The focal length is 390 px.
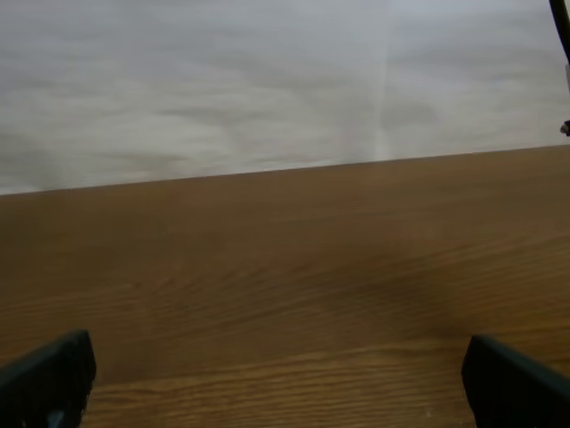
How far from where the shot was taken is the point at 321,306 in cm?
36.0

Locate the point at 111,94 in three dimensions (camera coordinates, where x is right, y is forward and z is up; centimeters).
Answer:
(-25.1, 54.5, 17.2)

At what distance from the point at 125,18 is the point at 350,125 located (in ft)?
1.192

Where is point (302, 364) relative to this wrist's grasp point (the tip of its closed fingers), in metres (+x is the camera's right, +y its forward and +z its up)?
(0.016, 0.207, -0.083)

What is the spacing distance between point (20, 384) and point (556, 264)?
47.4 centimetres

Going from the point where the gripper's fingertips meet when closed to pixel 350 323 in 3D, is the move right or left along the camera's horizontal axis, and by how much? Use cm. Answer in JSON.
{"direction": "right", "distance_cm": 6.0}

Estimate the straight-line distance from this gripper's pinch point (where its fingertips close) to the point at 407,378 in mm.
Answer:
234

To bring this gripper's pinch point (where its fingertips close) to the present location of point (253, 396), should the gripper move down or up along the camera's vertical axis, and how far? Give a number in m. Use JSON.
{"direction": "down", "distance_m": 0.097}

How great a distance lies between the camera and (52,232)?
48.8 centimetres

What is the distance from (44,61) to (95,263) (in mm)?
296

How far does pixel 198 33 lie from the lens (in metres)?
0.528

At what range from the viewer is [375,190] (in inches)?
22.39

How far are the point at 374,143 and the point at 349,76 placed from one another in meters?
0.122

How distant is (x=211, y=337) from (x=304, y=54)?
1.393 feet

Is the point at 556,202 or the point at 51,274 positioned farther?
the point at 556,202

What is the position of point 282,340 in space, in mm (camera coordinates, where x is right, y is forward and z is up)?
(-3, 325, -107)

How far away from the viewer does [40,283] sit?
397mm

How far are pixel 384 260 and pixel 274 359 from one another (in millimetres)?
174

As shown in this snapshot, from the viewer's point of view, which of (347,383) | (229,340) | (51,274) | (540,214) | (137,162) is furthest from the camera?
(137,162)

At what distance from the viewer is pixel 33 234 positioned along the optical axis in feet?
1.584

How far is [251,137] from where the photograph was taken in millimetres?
615

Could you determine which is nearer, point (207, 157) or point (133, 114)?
point (133, 114)

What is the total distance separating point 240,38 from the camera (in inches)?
21.30

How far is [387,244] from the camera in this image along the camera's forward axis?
446 mm

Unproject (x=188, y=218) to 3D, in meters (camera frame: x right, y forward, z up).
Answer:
(-0.129, 0.510, -0.005)

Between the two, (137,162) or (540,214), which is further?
(137,162)

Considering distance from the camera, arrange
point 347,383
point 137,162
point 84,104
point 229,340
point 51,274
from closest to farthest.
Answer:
point 347,383 → point 229,340 → point 51,274 → point 84,104 → point 137,162
